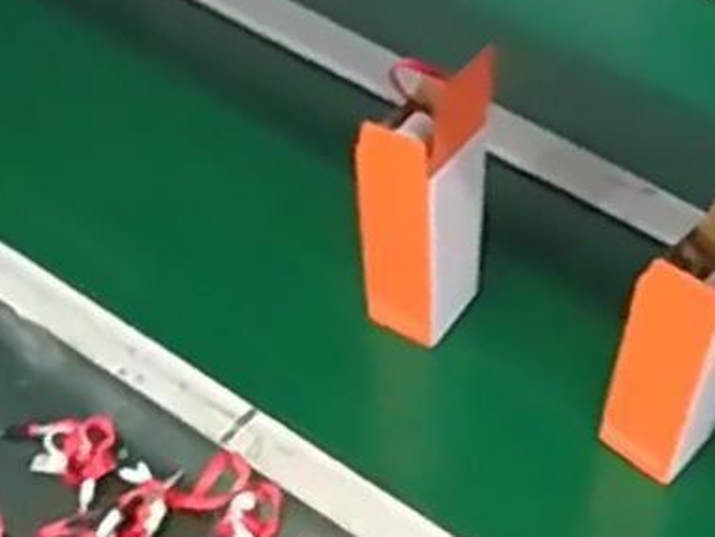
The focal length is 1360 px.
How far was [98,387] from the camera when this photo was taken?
95.7 cm

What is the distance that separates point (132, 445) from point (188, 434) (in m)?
0.039

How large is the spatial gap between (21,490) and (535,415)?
42.8 centimetres

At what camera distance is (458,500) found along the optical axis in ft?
3.768

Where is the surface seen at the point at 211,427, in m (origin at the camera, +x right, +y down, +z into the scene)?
(-0.101, 0.110, 0.946)

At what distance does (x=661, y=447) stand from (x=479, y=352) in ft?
0.923

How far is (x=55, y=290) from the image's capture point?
1.044 meters

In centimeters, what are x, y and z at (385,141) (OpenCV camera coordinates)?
(1.9, -8.0, 86.1)

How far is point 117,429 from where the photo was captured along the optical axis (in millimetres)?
943

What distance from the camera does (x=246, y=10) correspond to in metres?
1.322

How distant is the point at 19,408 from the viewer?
965 mm

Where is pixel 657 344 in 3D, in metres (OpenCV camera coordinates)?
(0.182, 0.046, 0.808)

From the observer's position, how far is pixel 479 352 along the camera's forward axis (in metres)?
1.130

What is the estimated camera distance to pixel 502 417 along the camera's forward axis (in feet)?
3.716

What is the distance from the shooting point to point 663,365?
81.5 cm
